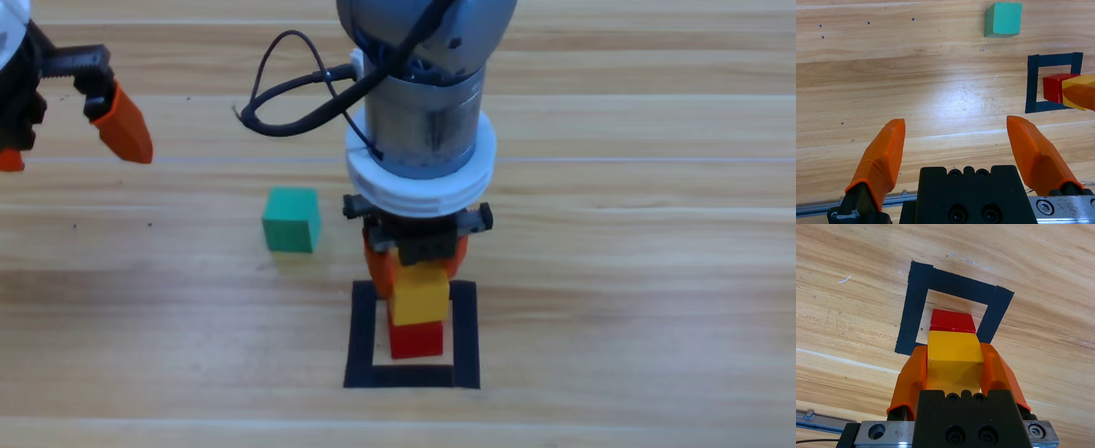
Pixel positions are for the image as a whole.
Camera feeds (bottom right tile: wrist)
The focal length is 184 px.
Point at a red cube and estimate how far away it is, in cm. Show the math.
Location: (952, 321)
Opposite edges: (931, 319), (973, 323)
Span in the image = sqrt((973 - 931)^2 + (323 - 319)^2) = 42 px
Real span: about 3.9 cm
Depth = focal length * real span / span in the image = 184 * 3.9 / 42 = 17.1 cm
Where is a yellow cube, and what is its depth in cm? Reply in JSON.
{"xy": [954, 359], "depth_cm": 12.2}
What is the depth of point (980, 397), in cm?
8.5
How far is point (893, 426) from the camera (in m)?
0.077
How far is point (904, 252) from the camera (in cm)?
16.3
